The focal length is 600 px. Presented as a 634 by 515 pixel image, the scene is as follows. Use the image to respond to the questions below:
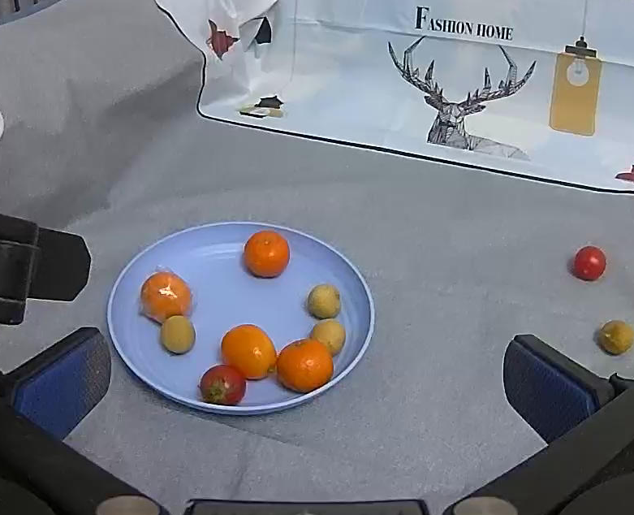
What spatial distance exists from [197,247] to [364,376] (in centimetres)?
18.3

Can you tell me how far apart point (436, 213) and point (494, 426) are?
256mm

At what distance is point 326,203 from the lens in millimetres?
600

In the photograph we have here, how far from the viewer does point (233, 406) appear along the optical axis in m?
0.37

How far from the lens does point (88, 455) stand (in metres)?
0.36

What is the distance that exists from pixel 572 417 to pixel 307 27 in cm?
75.6

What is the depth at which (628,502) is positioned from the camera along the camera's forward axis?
0.06 metres

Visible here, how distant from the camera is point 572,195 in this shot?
2.044 ft

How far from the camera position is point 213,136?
2.255ft

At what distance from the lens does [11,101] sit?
1.439 feet

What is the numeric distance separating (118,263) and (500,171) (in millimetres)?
417

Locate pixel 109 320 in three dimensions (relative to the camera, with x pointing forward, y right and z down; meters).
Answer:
(0.419, -0.148, 0.047)

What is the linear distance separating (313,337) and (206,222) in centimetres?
18.4

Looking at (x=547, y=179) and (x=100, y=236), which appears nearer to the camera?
(x=100, y=236)

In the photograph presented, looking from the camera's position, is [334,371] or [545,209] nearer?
[334,371]

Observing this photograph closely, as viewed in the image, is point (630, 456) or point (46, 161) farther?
point (46, 161)

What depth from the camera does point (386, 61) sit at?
768mm

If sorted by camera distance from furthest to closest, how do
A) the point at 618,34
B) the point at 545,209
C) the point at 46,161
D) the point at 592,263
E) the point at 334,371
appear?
the point at 618,34, the point at 545,209, the point at 592,263, the point at 46,161, the point at 334,371

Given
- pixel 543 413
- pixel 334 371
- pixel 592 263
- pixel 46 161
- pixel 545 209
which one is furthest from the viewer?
pixel 545 209

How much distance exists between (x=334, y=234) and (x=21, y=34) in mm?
353

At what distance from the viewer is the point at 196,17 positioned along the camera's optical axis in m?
0.67

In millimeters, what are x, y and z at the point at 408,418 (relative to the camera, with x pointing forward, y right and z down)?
(402, 62, 110)

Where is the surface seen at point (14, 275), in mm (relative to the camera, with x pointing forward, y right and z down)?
(114, -62, 5)
